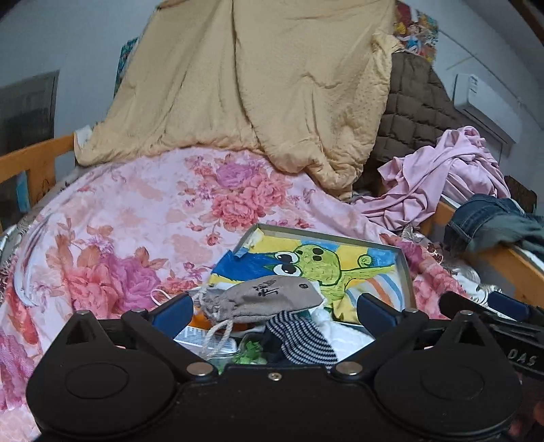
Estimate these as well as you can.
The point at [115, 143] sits 706mm from the camera.
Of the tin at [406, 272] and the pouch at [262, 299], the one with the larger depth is the tin.
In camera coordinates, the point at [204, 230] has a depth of 571mm.
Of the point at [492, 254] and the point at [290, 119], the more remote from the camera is the point at [290, 119].
